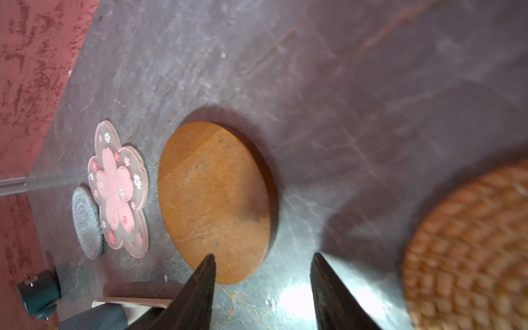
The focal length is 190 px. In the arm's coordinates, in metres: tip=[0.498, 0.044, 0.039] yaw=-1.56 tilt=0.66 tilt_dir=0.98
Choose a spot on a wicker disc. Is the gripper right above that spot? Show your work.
Wicker disc: pixel (466, 261)
Spot straight below the gripper: (282, 245)
Error right in the image ≈ 0.077 m
Error up in the image ≈ 0.018 m (measured parallel to the ground, though from here the point appears below the landing spot)
Image right, in the arm's axes = (cos(yaw), sin(yaw)) = (cos(-1.56), sin(-1.56)) = (0.011, -1.000)
Image up, in the arm's axes = (-sin(yaw), cos(yaw)) = (1.000, 0.011)
Move = error right * image right + error up * image up = 0.077 * (0.011, -1.000) + 0.018 * (1.000, 0.011) = (0.019, -0.077) m
Target = tip + move = (0.498, 0.044) + (0.019, -0.077) = (0.517, -0.033) m
Distance to move = sqrt(0.019^2 + (-0.077)^2) = 0.079 m
Lined up (within 0.02 m)? 0.079 >= 0.02, so no
